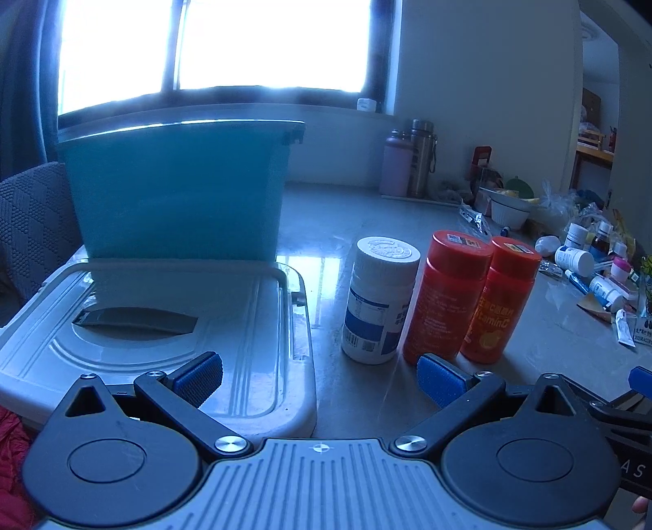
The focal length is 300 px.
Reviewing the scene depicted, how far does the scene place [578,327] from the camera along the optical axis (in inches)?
12.23

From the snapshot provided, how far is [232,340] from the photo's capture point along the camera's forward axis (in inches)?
9.18

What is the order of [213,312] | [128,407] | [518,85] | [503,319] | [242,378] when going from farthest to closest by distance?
[518,85]
[213,312]
[503,319]
[242,378]
[128,407]

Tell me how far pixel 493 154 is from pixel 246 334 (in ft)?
3.44

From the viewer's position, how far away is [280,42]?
0.83 meters

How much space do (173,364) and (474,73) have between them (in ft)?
3.66

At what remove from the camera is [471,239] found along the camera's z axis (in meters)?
0.22

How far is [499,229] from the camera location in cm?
68.3

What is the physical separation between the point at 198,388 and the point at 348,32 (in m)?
1.18

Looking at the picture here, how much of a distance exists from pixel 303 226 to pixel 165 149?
30.2 centimetres

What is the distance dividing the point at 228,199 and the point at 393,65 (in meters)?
0.83

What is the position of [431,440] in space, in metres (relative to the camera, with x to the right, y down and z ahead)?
(0.025, 0.037, 0.062)

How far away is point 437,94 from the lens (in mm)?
789

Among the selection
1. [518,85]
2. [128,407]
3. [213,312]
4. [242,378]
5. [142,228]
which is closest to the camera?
[128,407]

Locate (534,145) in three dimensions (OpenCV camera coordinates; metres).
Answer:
(0.807, -0.520, 0.879)

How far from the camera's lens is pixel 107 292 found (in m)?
0.27

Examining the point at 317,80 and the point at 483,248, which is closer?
the point at 483,248

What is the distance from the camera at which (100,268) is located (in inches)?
12.06

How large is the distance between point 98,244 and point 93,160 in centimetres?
11.3

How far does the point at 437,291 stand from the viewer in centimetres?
21.0

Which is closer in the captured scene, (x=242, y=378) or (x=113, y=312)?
(x=242, y=378)

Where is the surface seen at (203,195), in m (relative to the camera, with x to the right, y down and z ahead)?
(-0.129, -0.094, 0.305)

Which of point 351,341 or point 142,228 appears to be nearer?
point 351,341
